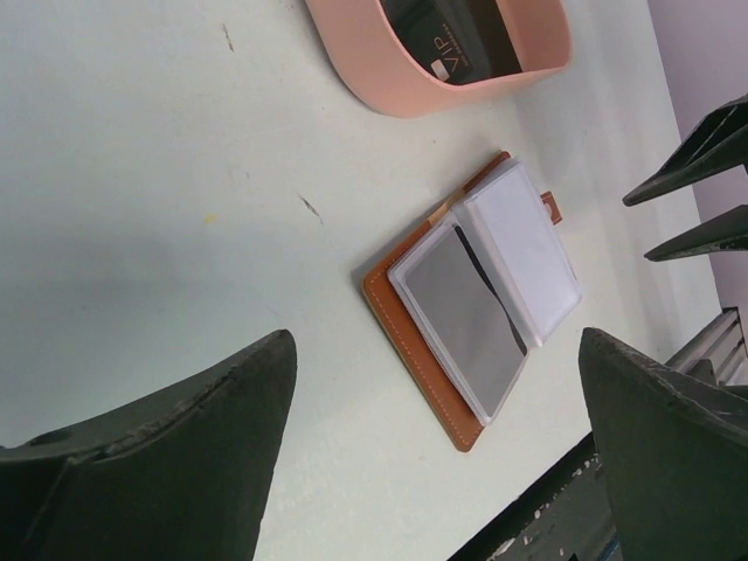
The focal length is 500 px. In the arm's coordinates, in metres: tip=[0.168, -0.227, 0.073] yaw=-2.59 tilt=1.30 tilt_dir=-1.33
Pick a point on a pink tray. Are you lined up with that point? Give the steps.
Pink tray: at (386, 78)
Going straight down, the gripper lands at: (306, 362)
Error right in the image ≈ 0.010 m
Error up in the image ≈ 0.119 m
Image right, in the arm's axes = (cos(yaw), sin(yaw)) = (cos(-2.59), sin(-2.59)) = (-0.852, -0.524)
Image up, in the arm's axes = (-sin(yaw), cos(yaw)) = (0.524, -0.852)
Move = error right × image right + error up × image up = 0.010 × (-0.852, -0.524) + 0.119 × (0.524, -0.852) = (0.054, -0.107) m
New position = tip + move = (0.168, -0.227) + (0.054, -0.107) = (0.222, -0.334) m
Distance to move = √(0.054² + (-0.107)²) = 0.120 m
Lined up (within 0.02 m)? 0.120 ≥ 0.02, so no
